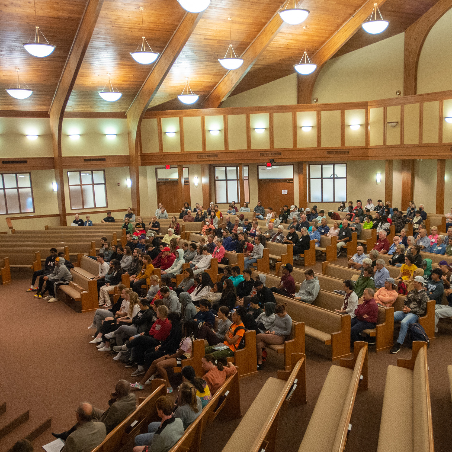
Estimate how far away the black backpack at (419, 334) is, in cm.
575.8
